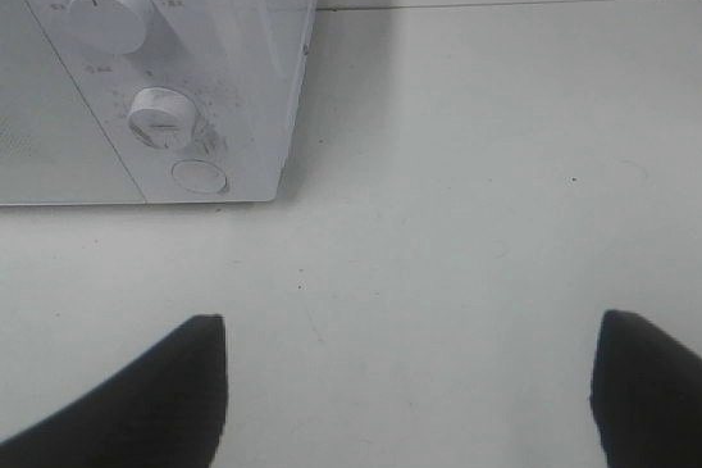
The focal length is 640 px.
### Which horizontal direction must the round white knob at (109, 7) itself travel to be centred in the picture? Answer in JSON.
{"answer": "right"}

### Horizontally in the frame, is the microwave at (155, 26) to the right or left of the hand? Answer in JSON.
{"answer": "left"}

